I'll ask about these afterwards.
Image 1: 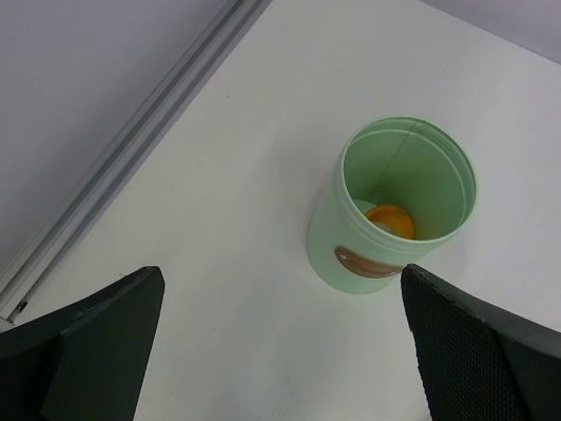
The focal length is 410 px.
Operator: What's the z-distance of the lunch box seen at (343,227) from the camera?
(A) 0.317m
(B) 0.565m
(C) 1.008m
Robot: A
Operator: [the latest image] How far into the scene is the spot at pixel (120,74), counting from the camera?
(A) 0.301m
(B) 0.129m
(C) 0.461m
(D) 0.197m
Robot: C
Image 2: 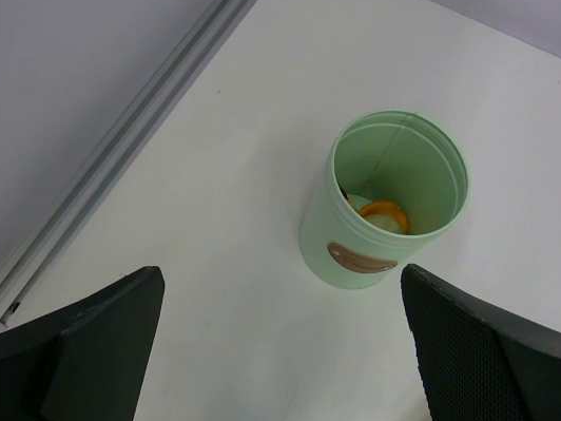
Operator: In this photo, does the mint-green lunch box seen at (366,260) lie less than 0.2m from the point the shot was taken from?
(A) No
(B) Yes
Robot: A
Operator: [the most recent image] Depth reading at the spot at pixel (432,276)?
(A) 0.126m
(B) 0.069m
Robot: A
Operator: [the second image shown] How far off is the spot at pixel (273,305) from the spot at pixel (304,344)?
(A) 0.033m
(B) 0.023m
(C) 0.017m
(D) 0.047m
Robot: D
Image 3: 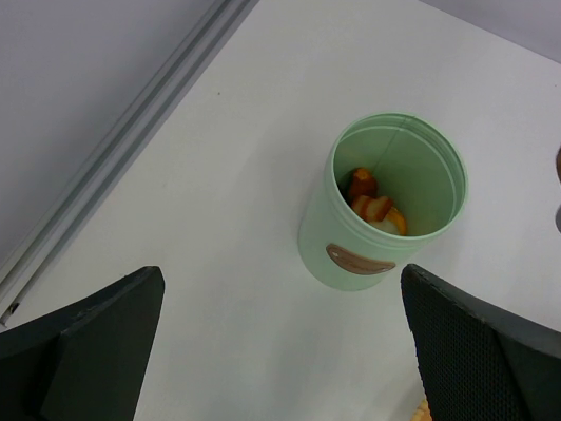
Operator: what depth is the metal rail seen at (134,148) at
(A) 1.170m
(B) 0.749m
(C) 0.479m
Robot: C
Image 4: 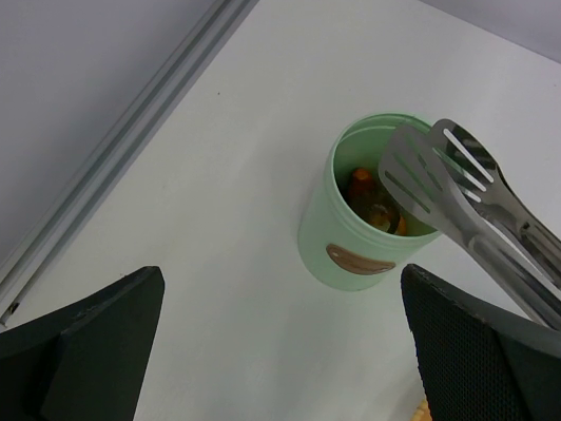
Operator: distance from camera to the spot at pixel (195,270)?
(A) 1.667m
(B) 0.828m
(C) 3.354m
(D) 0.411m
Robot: D
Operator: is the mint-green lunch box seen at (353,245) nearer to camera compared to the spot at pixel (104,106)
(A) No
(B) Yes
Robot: B
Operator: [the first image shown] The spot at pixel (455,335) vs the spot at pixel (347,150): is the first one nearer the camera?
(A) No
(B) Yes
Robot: B
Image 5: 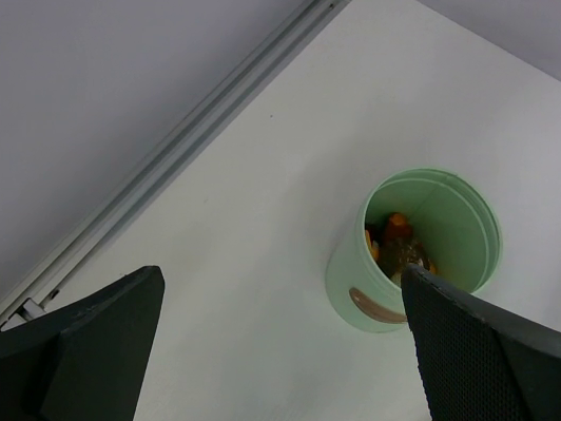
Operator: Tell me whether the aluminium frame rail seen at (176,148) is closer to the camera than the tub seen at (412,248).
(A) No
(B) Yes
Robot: A
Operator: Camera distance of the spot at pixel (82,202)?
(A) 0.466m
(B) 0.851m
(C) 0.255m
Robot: A
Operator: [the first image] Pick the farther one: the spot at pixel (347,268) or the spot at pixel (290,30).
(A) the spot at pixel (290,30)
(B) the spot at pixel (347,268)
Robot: A
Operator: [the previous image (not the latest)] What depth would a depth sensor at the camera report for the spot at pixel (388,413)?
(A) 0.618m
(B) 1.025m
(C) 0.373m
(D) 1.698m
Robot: C
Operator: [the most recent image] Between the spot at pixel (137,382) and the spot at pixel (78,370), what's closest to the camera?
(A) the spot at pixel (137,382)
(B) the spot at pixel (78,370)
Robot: B
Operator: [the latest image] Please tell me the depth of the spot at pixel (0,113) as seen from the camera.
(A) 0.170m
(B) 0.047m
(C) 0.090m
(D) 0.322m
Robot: D
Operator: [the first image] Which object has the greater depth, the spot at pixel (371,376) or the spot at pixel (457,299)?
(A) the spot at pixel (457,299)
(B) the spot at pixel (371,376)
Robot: B
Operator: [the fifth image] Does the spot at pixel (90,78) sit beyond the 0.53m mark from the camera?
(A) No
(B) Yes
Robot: A
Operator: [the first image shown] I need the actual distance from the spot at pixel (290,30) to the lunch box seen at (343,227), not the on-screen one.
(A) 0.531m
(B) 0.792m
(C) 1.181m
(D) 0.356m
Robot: D
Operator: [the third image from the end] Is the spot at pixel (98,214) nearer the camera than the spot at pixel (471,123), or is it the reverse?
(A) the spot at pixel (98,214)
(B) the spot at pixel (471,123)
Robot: A
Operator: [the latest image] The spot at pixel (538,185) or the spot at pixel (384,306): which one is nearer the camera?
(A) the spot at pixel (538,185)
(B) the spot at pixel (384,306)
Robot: B
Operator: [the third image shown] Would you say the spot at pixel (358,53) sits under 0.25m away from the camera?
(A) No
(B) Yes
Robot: A
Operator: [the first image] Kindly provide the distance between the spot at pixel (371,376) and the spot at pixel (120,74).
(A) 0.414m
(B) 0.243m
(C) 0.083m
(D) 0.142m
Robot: A
